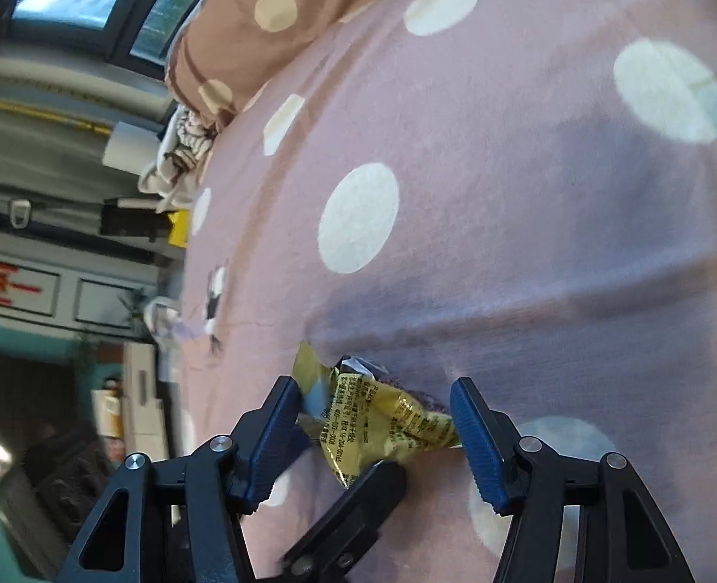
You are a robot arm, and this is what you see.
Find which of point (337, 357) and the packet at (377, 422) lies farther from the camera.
point (337, 357)

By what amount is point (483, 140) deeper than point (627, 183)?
4.9cm

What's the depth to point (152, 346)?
166.8cm

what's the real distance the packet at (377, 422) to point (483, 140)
13.6cm

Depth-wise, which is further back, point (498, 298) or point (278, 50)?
point (278, 50)

